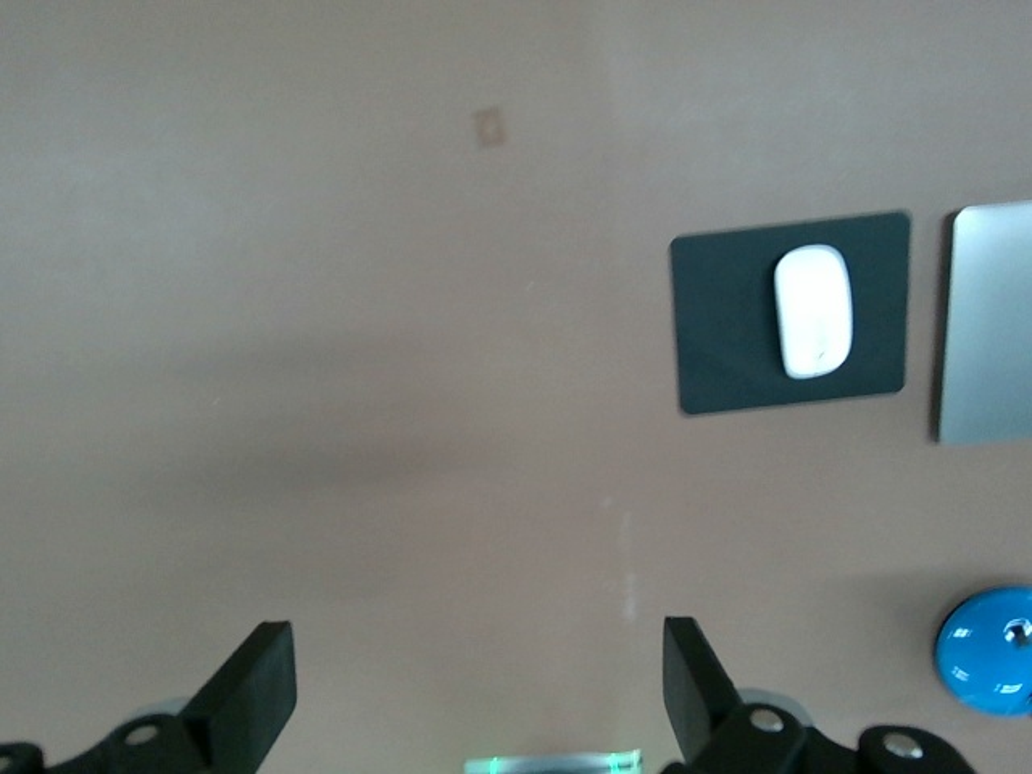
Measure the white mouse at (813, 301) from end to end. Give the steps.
Physical size ≈ 11.4 cm
Edge pixels: (807, 245), (821, 375)
Apparent size = √((821 − 807)² + (375 − 245)²) = 131 px
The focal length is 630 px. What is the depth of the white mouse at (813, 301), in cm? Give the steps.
Depth = focal length × physical size / apparent size = 630 × 11.4 / 131 = 54.8 cm
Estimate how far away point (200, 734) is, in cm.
11.2
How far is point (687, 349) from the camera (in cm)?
55.9
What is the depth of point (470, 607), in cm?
63.3
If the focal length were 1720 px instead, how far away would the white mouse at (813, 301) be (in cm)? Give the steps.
Depth = focal length × physical size / apparent size = 1720 × 11.4 / 131 = 149.7 cm
